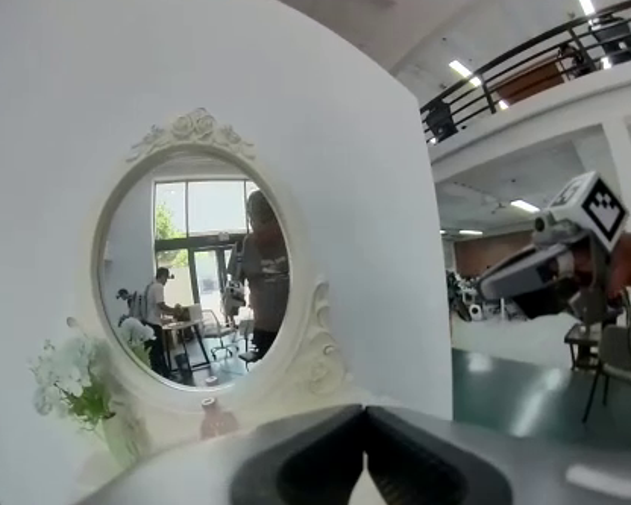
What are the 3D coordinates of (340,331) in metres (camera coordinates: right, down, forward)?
(0.070, 0.232, 0.639)

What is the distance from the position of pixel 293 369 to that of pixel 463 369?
247.5cm

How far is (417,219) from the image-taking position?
85.6 centimetres

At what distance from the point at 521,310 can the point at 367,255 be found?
539 mm

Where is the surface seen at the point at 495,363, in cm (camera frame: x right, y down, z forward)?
(209.1, 124.1, 193.9)

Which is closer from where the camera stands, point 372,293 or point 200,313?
point 200,313

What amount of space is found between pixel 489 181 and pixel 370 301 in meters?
3.767

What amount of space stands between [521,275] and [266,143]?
2.166 ft

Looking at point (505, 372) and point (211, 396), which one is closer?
point (211, 396)

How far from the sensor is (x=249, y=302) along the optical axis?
1.908 ft

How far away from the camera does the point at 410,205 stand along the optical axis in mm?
846

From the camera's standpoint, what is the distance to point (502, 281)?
18.4 centimetres

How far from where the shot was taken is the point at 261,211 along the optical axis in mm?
600

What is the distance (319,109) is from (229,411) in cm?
91.3

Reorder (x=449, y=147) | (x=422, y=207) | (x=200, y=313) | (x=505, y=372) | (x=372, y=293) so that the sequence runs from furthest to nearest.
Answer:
(x=449, y=147) → (x=505, y=372) → (x=422, y=207) → (x=372, y=293) → (x=200, y=313)

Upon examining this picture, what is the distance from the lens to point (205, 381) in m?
0.489

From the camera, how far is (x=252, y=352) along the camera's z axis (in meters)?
0.552

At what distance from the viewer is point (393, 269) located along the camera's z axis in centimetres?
76.4

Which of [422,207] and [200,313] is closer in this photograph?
[200,313]

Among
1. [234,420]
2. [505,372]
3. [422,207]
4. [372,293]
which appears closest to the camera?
[234,420]

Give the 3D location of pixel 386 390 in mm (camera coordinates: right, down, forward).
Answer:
(236, 476, 667)

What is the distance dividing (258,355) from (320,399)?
207 mm

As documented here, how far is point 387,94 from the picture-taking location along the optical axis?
909 millimetres
